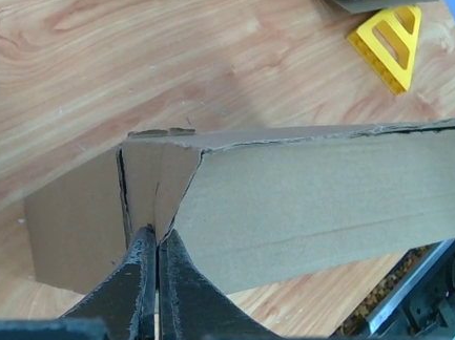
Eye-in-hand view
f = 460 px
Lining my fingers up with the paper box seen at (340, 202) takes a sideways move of 8.2 cm to the right.
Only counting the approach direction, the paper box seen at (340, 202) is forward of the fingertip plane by 4.2 cm.
